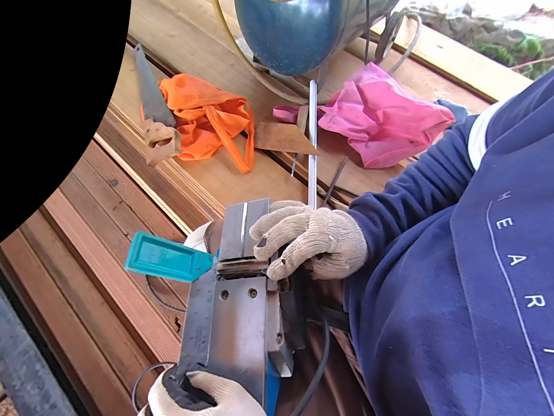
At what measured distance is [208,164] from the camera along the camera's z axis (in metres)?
0.634

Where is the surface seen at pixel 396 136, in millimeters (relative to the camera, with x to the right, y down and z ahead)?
(310, -186, 606)

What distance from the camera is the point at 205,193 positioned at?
0.608 meters

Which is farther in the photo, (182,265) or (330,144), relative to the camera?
(330,144)

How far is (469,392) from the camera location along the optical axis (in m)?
0.191

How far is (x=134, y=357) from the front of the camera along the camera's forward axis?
693 mm

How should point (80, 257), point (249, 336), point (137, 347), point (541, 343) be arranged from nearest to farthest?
point (541, 343)
point (249, 336)
point (137, 347)
point (80, 257)

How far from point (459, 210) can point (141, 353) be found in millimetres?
867

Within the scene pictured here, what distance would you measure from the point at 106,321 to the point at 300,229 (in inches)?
31.08

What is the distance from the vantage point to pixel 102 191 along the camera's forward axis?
911 millimetres

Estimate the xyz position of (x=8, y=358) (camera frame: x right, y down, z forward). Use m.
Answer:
(-0.736, 0.413, 0.640)

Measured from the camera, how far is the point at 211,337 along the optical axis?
276mm

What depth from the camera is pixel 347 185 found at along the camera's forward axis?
0.588 meters

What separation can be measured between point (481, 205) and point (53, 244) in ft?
3.871

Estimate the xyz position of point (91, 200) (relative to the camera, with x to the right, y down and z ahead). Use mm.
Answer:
(-713, -29, 896)

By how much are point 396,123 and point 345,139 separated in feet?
0.420

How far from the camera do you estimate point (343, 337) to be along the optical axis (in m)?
0.317

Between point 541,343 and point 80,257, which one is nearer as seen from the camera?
point 541,343

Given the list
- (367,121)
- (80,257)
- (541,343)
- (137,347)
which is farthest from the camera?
(80,257)

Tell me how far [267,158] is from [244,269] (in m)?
0.399

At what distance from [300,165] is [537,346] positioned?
0.530 meters

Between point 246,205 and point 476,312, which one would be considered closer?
point 476,312

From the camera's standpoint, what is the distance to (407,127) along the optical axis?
1.932 ft
